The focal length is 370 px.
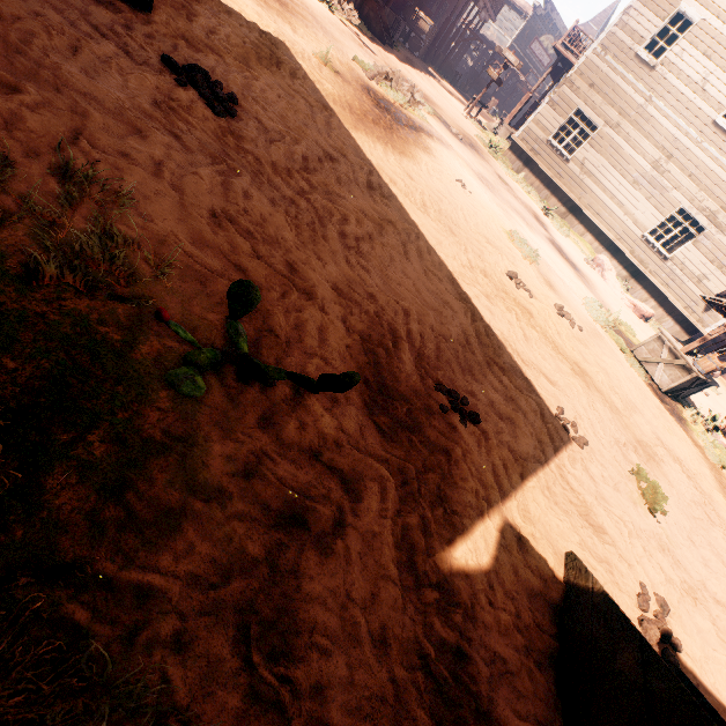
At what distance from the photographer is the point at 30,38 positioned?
242 cm

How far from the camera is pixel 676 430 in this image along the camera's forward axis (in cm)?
720

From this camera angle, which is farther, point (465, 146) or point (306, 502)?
point (465, 146)

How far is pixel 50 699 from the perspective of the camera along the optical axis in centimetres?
95

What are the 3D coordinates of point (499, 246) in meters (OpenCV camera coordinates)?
(2.79, -2.37, 7.51)

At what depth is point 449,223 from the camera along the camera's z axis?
648 centimetres

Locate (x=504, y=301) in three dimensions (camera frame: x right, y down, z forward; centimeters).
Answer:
(223, -97, 581)

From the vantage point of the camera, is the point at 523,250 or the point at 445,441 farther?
the point at 523,250

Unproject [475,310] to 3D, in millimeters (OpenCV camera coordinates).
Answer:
(1471, -686, 4813)

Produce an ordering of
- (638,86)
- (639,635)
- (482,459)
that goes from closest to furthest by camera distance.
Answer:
(639,635) < (482,459) < (638,86)

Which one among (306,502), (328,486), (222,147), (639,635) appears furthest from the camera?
(222,147)

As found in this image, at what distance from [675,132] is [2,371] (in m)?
20.8

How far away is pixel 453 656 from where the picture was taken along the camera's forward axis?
1.74 m

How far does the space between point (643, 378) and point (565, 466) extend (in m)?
5.95

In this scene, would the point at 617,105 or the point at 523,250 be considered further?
the point at 617,105

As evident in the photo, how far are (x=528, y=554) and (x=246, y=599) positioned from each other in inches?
85.1

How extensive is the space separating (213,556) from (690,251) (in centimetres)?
2000

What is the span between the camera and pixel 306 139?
4919 mm

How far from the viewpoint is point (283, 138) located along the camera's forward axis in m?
4.53

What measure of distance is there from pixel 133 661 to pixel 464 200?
8797mm

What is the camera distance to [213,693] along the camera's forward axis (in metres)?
1.14

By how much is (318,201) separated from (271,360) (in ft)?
8.60

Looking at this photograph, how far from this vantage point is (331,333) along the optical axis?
2.55 meters
